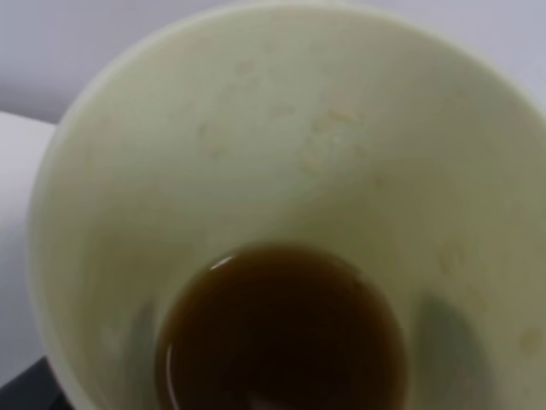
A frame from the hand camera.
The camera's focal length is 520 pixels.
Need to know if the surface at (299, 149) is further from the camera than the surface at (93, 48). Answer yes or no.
no
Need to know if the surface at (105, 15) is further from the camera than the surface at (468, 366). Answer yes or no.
yes
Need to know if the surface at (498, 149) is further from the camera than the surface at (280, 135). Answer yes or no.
no
